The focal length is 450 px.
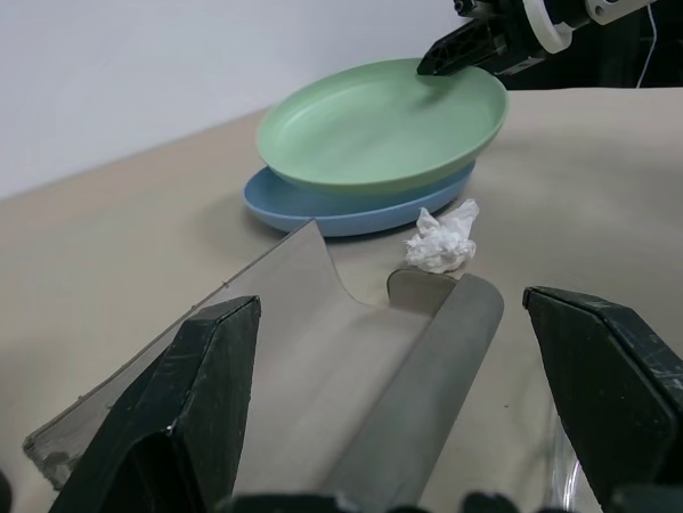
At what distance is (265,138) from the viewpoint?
0.37 m

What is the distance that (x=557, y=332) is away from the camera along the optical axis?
8.9cm

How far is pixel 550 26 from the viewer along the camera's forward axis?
273 mm

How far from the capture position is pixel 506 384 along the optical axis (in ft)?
0.56

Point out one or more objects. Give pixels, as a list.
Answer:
- light blue plate (326,208)

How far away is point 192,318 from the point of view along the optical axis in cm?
8.2

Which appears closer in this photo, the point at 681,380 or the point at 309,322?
the point at 681,380

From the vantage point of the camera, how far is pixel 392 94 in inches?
15.23

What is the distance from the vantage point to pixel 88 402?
0.429 feet

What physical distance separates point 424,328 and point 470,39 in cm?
22.1

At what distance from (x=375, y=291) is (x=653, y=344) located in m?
0.18

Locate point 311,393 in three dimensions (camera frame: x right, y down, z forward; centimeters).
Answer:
(-1.3, 5.8, 19.0)

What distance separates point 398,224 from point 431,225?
0.04 m

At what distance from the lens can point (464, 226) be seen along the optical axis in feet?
0.88

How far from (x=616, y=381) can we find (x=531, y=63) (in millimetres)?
294

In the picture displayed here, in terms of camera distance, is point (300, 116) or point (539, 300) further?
point (300, 116)

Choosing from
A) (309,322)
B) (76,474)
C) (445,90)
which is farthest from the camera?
(445,90)

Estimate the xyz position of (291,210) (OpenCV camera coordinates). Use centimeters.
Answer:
(-3.9, -3.6, 35.3)
